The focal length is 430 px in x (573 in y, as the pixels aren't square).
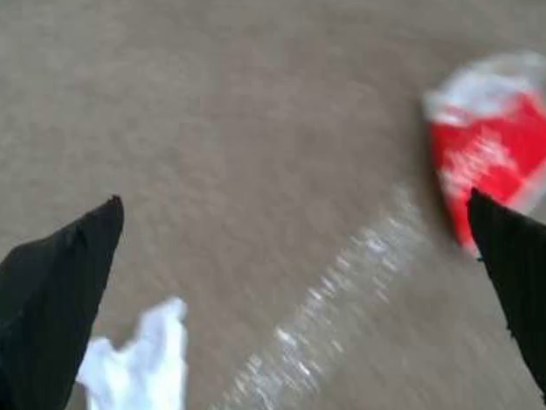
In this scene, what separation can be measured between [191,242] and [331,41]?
0.639 feet

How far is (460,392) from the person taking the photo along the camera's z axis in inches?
12.85

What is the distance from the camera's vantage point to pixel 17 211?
285 mm

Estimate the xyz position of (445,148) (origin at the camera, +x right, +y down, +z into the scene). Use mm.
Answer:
(146, -36, 358)

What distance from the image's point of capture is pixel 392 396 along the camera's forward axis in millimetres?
312

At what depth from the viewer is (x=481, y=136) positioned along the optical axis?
37.5cm

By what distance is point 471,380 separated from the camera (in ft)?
1.09

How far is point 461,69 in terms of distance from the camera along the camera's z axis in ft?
1.38

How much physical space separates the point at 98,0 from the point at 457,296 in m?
0.35

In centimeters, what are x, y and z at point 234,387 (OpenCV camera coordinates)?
(-2.6, 9.4, 28.7)

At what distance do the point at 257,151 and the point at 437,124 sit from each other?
155 millimetres

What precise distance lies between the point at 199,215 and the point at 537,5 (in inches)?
16.71

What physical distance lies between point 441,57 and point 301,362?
26.9 cm

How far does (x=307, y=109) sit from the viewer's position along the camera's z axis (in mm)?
365

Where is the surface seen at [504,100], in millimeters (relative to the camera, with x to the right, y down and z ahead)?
(213, -72, 393)

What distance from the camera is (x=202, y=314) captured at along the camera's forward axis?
0.29 metres

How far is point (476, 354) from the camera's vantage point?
1.112ft

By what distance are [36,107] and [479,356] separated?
0.37 meters

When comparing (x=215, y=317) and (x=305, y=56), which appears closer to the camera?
(x=215, y=317)

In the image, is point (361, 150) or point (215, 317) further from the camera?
point (361, 150)
